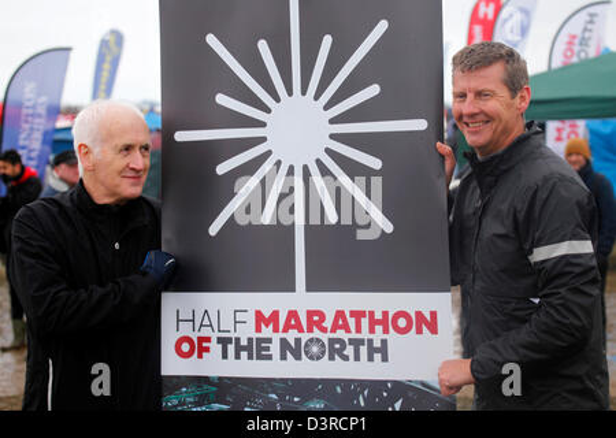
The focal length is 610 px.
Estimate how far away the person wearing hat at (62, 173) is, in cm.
459.4
